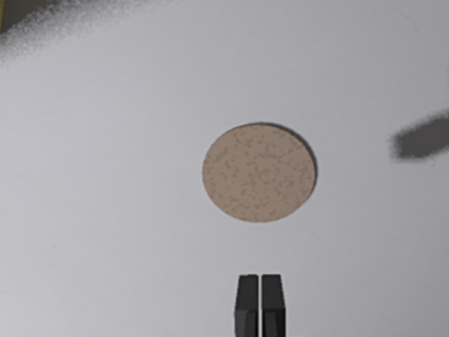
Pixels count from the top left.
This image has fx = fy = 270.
From the fingertips, the distance to the coaster at <258, 173> comes to four inches.
For the fingertips to be even with pixel <48, 293>, the arm must advance seven inches.
I need to move sideways to line up with pixel <48, 293>, and the move is ten inches left.
